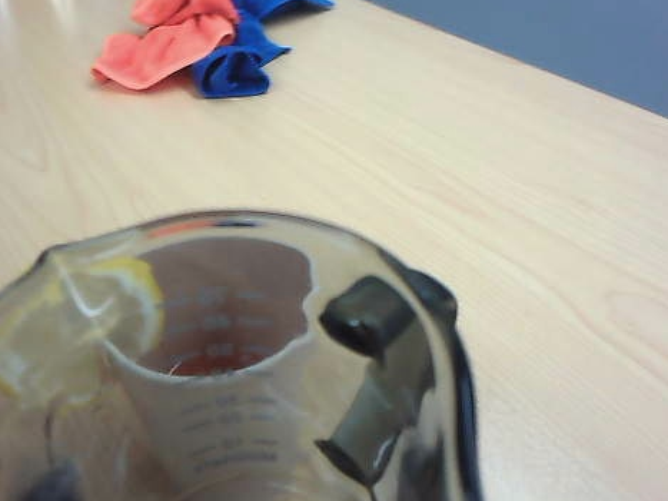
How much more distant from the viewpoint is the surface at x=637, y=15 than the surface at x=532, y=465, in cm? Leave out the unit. 127.6
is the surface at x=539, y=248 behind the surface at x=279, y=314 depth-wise Yep
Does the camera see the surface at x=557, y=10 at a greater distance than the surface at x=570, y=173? Yep
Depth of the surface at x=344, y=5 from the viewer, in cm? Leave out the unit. 68.1
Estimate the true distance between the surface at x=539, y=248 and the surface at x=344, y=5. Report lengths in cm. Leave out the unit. 41.7
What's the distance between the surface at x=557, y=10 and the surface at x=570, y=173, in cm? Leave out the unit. 149.6
